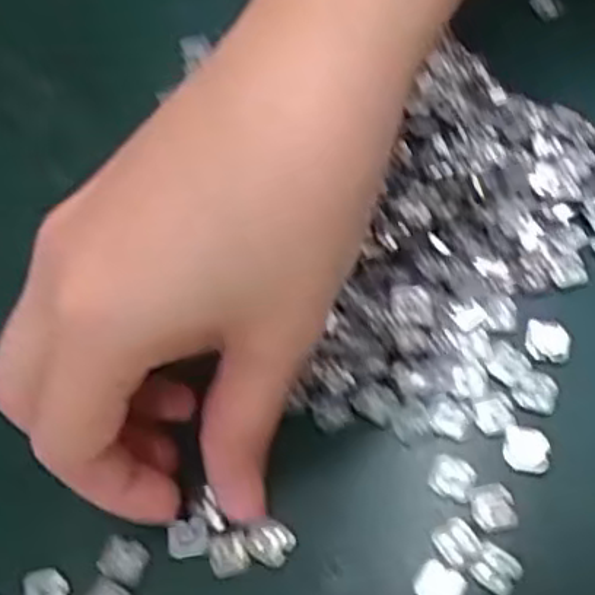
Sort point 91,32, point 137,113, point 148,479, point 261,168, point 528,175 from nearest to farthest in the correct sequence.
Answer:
point 261,168 → point 148,479 → point 528,175 → point 137,113 → point 91,32

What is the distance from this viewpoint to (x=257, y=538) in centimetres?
25.1

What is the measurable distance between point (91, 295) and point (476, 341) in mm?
114

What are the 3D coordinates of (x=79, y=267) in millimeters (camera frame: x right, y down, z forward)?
(-46, -6, 205)

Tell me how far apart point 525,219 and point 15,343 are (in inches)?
5.79

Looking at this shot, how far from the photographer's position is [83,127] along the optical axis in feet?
1.072

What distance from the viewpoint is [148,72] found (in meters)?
0.330

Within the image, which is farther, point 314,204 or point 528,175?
point 528,175

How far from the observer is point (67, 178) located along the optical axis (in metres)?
0.323

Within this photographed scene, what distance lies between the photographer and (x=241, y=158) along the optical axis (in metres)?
0.197

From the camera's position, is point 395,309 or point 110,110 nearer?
point 395,309

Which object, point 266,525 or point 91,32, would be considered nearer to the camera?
point 266,525

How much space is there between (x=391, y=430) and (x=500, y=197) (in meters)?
0.080

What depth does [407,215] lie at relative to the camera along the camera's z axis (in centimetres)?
28.0

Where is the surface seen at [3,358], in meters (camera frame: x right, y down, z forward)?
(-0.071, 0.015, 0.239)

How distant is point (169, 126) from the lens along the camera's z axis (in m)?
0.212

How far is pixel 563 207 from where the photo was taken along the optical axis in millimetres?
273

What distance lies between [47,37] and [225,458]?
0.199 metres

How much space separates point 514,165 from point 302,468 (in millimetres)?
113

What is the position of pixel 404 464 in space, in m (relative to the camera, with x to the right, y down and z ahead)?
(0.030, 0.046, 0.255)

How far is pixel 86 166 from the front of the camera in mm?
322

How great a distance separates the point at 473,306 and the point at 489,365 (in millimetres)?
19

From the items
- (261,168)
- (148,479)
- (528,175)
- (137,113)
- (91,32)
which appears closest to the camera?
(261,168)
